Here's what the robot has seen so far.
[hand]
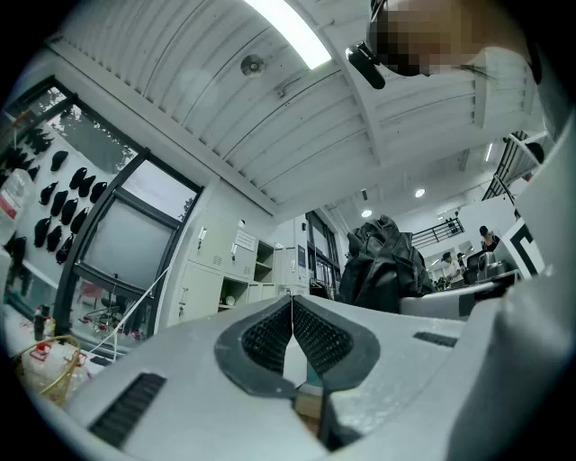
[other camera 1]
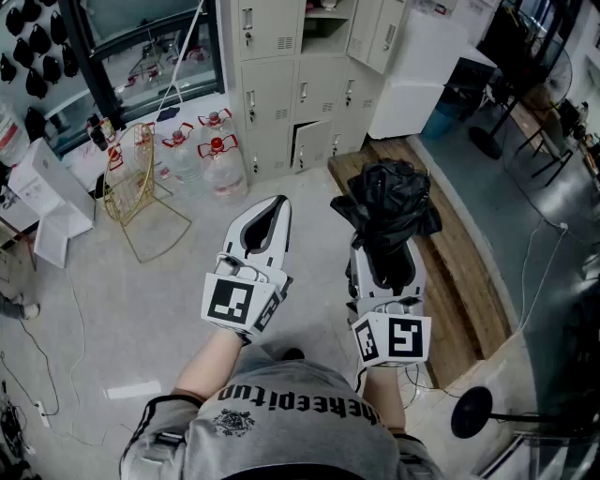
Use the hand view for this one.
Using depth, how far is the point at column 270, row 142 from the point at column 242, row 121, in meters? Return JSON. {"value_m": 0.43}
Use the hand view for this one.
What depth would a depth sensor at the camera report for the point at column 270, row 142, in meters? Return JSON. {"value_m": 1.54}
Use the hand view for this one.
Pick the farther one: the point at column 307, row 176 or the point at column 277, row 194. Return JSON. {"value": "point at column 277, row 194"}
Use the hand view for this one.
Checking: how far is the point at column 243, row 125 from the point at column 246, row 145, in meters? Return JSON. {"value_m": 0.26}
